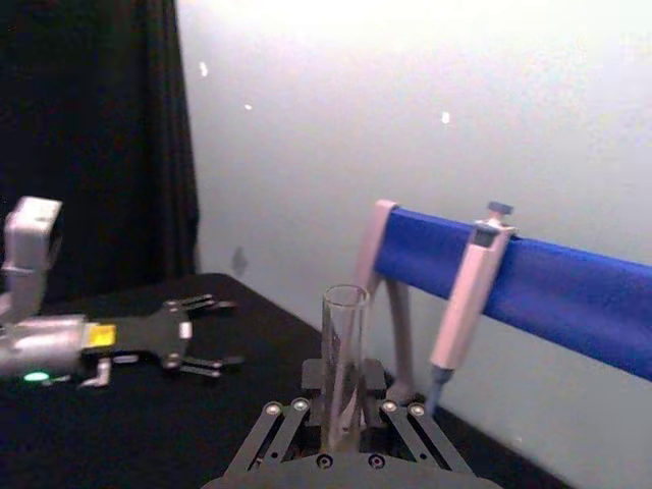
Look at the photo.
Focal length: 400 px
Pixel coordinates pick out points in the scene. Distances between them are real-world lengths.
### So how far is pixel column 35, row 468 from pixel column 495, row 172? A rough figure will do.
About 0.56 m.

### What is the distance between pixel column 452, row 307 and pixel column 180, row 275, measured point to point? A rough figure will do.
About 0.86 m.

### Say the depth of pixel column 180, row 275. A rough figure will do.
About 1.04 m.

### Which is nearer in depth, pixel column 142, row 150 or pixel column 352, row 228?
Pixel column 352, row 228.

### Camera-to-pixel column 596, row 54 range? A rough figure will do.
About 0.34 m.

### the depth at pixel column 495, row 172? A rough figure will do.
About 0.42 m.

### Tell me the distance between the camera and pixel column 35, row 468. A rough figure will do.
About 0.40 m.

### More than 0.5 m between the camera and pixel column 452, row 307? (yes/no)
No.

